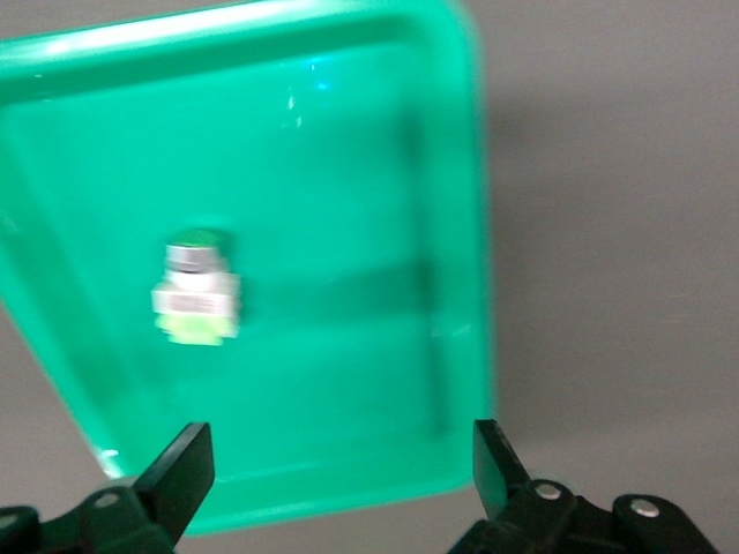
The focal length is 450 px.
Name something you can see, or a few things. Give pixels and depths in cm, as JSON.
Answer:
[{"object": "green button", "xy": [196, 299], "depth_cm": 25.8}]

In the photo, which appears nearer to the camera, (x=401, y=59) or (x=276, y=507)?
(x=401, y=59)

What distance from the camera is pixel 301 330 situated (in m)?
0.302

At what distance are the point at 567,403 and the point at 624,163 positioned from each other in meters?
0.188

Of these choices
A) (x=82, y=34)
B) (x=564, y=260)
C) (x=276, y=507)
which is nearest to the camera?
(x=82, y=34)

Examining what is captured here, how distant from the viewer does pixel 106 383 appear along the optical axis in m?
0.294

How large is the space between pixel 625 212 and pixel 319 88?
20.3 cm

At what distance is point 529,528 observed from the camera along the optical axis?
90 mm

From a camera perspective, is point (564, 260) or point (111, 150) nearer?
point (111, 150)

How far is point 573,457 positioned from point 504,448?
12.04 inches

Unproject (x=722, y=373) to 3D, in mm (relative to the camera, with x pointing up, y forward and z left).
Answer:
(-72, 351, -276)

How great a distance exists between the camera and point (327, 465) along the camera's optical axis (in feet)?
1.176

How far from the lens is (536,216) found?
0.278 m

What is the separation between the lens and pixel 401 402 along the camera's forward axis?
0.337 meters

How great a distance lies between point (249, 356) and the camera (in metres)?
0.308

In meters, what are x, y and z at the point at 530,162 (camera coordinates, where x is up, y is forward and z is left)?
(0.071, 0.263, -0.093)

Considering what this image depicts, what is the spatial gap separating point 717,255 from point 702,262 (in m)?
0.010

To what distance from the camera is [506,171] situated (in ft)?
0.867
